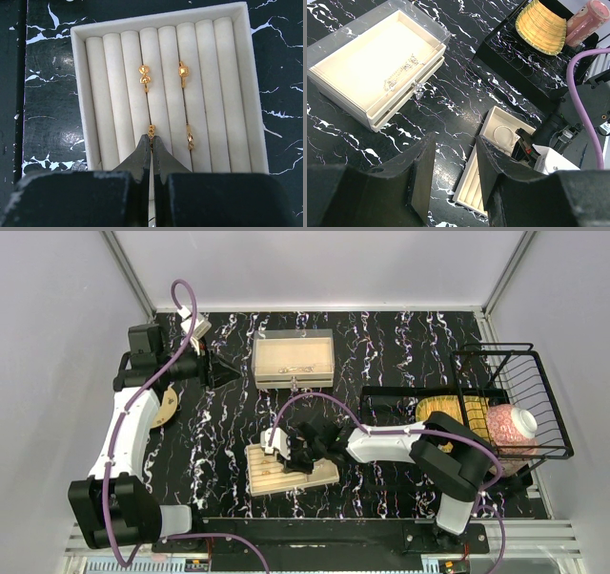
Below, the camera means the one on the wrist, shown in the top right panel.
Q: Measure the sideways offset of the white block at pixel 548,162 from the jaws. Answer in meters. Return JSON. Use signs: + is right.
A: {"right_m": 0.12}
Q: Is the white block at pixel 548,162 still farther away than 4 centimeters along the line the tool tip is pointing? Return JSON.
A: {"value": false}
